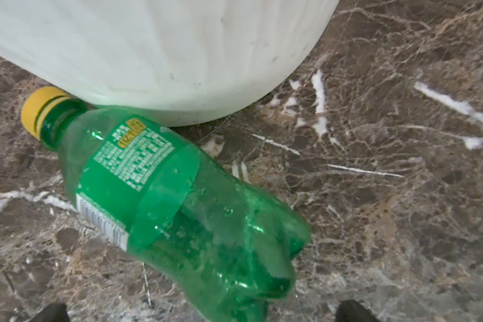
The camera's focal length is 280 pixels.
> Suppose the green bottle at (209, 229) gets towed away from the yellow cap at (36, 108). Which side of the green bottle at (209, 229) is at the back, right or left?
Left
> To move the yellow cap at (36, 108) onto the spot of the green bottle at (209, 229) by the shortest path, which way does it go in the image, right or left?
Right
